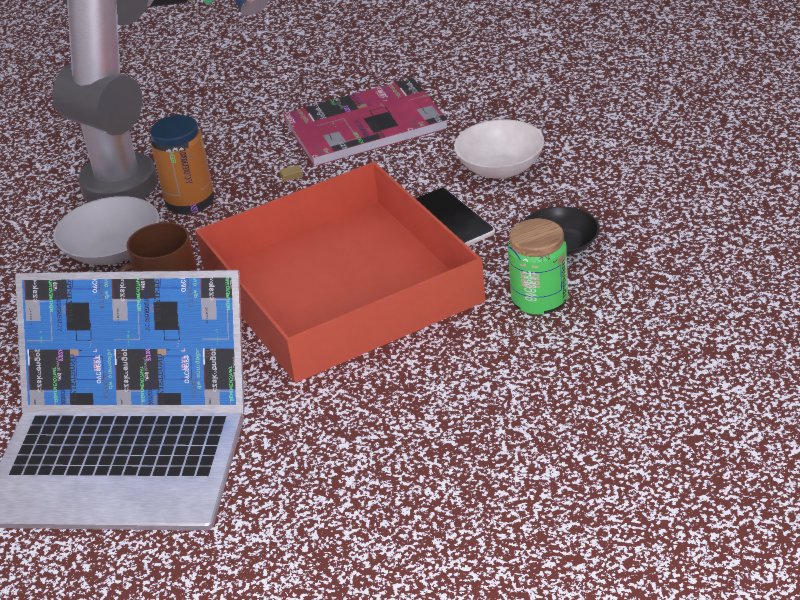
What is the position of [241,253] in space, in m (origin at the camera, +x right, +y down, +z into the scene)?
(-0.239, -0.070, 2.271)

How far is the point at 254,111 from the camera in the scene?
8.600 ft

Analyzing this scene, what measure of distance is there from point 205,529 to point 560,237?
0.619 metres

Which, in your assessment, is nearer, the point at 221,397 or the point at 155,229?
the point at 221,397

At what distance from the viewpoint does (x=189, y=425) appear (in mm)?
1965

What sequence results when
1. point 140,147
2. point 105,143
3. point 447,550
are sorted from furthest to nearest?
point 140,147, point 105,143, point 447,550

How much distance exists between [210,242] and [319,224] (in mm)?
181

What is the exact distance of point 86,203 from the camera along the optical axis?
92.82 inches

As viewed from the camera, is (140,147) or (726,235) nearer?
(726,235)

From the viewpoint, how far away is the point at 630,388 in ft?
6.410

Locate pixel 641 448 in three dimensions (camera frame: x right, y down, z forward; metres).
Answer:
(0.299, 0.184, 1.864)

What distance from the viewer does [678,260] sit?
2160mm

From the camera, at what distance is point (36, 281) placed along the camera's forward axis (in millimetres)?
1998

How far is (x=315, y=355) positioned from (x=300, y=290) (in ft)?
0.627

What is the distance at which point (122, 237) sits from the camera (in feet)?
7.688

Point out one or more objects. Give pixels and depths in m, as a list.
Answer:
- jar (182, 164): 2.320 m
- bowl (499, 147): 2.431 m

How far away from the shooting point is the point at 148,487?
74.00 inches

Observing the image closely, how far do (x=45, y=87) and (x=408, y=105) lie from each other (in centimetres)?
70.4
